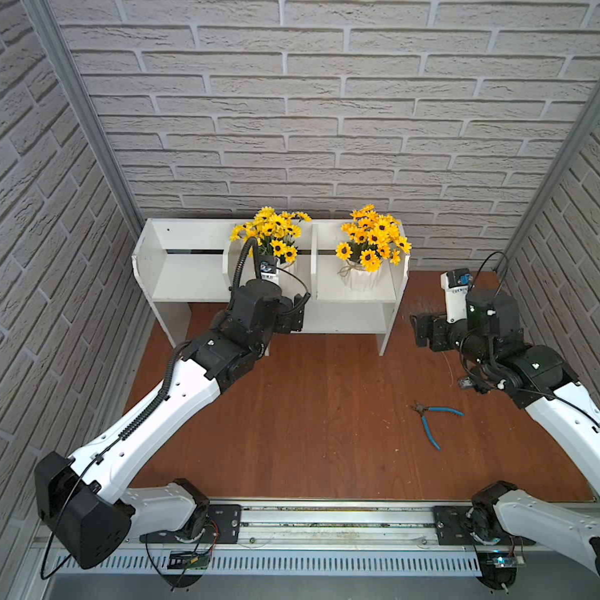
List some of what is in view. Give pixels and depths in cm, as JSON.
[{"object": "blue handled pliers", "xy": [422, 410], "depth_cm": 91.7}]
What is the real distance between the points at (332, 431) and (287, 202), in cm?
66.6
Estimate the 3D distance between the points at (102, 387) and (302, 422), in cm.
55.2
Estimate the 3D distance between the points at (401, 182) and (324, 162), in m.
0.229
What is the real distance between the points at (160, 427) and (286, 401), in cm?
51.9
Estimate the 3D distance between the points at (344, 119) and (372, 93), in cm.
8.6
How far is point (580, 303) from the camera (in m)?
0.901
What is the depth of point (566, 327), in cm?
95.7
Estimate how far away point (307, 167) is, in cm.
100.2
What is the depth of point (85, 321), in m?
0.891
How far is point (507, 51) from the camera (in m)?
0.782
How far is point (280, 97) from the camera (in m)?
0.855
